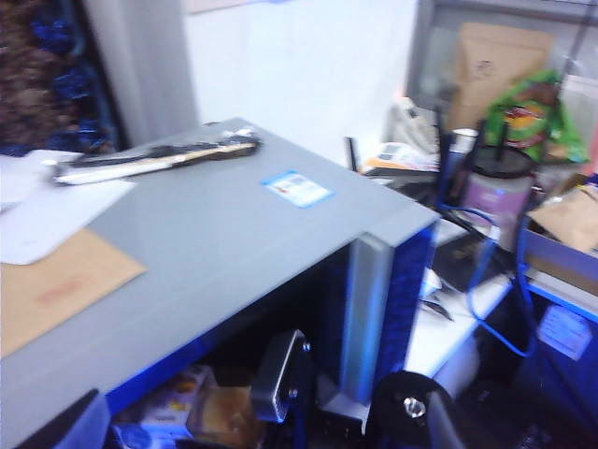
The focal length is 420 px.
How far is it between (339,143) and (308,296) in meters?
0.659

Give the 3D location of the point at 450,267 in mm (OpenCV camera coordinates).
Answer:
(226, 65, 670)

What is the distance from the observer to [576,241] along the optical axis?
0.694 meters

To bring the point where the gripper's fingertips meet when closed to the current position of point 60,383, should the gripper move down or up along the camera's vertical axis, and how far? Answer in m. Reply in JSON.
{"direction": "down", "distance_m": 0.051}

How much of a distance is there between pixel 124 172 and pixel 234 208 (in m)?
0.125

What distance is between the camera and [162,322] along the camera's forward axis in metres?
0.279

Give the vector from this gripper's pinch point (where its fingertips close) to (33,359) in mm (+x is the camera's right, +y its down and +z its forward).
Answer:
(-153, 41, 157)

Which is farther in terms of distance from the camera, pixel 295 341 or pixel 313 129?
pixel 313 129

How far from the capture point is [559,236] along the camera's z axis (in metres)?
0.703

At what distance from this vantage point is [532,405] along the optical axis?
79.4 centimetres

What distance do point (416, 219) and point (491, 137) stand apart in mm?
632

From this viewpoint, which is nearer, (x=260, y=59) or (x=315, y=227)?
(x=315, y=227)

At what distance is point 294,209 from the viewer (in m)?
0.394

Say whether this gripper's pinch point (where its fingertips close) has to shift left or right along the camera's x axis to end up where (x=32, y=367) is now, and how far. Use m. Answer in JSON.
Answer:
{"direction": "left", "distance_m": 0.151}

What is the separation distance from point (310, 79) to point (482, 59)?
1.429 feet

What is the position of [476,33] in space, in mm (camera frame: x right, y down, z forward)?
(390, -445, 987)

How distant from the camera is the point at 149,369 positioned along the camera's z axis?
0.252m

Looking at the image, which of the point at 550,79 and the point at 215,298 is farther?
the point at 550,79

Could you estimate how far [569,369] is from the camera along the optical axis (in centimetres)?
72.3

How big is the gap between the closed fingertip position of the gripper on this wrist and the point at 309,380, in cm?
26.1

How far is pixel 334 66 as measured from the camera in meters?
0.853

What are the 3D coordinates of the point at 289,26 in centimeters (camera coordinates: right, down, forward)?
(-3.1, -33.9, 72.8)

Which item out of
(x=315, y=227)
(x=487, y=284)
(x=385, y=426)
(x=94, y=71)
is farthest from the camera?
(x=487, y=284)

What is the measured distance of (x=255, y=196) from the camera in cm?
41.0

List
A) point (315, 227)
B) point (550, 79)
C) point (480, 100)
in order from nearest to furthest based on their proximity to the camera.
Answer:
point (315, 227) → point (550, 79) → point (480, 100)

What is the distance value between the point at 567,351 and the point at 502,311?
115mm

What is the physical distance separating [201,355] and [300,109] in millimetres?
637
